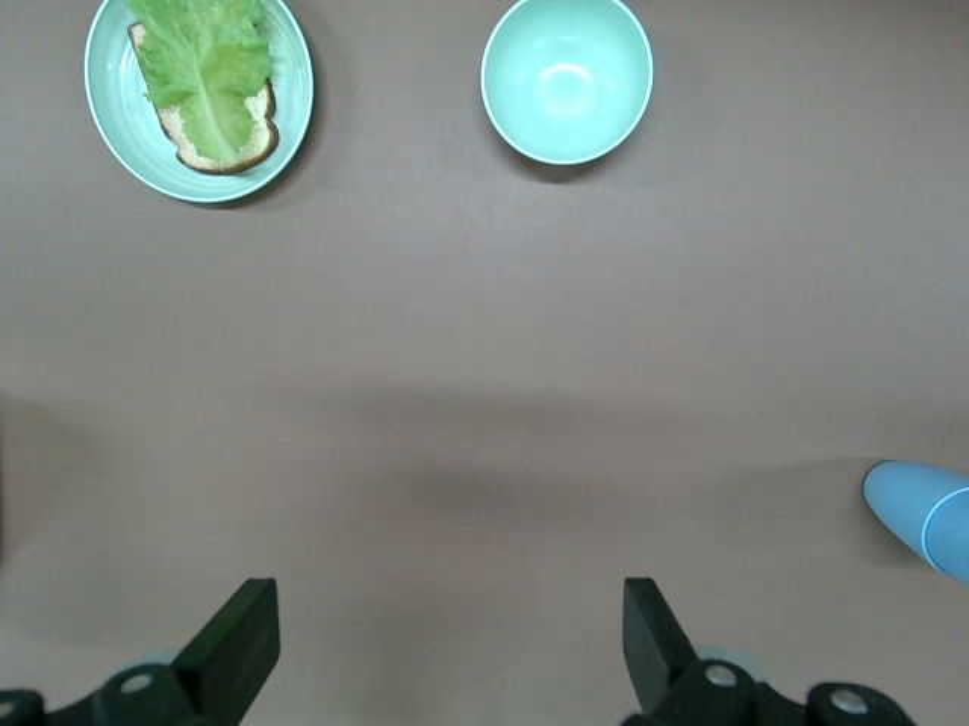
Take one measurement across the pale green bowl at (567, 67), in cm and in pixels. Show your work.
Real size ~ 13.5 cm
Edges: (482, 82), (651, 82)
Apparent size = 651 - 482 = 169 px
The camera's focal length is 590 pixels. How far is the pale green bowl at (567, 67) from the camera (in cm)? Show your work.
Depth = focal length * real size / apparent size = 590 * 13.5 / 169 = 47.1 cm
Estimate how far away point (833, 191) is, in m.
0.513
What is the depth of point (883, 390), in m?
0.540
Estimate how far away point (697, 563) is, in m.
0.575
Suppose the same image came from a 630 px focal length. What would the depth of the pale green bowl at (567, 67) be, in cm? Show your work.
Depth = focal length * real size / apparent size = 630 * 13.5 / 169 = 50.3 cm
